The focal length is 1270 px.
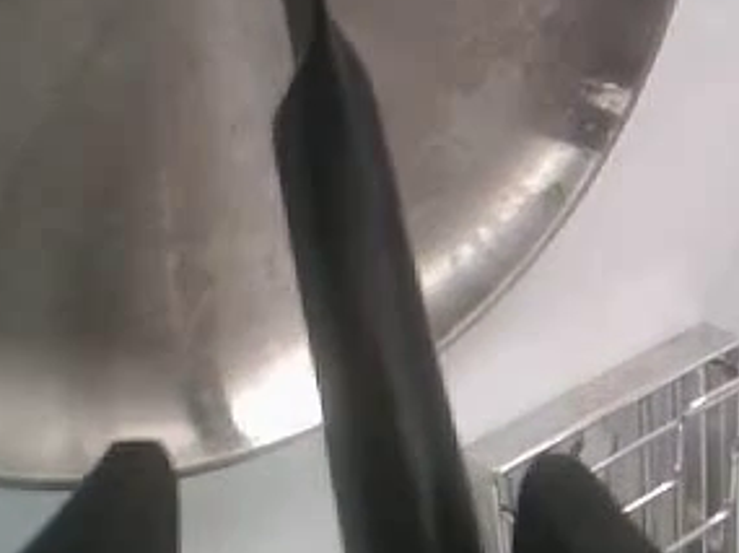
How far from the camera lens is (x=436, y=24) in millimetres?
294

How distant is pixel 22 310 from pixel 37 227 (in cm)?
1.7

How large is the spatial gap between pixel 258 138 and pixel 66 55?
4.7 cm

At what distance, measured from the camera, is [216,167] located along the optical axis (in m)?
0.272

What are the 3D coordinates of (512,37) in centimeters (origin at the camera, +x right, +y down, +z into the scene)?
(3.4, -5.7, 30.7)

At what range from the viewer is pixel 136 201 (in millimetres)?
264

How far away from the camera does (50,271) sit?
0.844 feet

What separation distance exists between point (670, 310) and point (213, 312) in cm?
17.0

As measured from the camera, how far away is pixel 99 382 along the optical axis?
0.269 metres

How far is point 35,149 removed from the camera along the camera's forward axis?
249mm

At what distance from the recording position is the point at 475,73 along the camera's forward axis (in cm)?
30.5

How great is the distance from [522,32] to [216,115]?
8.3 cm

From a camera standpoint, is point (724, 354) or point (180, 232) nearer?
point (180, 232)

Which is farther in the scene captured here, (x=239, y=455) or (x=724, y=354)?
(x=724, y=354)

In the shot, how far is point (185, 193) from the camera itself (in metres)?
0.269

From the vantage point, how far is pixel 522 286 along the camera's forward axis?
1.166 feet

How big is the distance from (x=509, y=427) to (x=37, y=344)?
0.154 m

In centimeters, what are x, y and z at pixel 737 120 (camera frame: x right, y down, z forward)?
(11.2, -4.7, 39.0)

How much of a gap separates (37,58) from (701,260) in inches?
9.01

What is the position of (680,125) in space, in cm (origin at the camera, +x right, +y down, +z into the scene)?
(9.2, -4.4, 37.7)
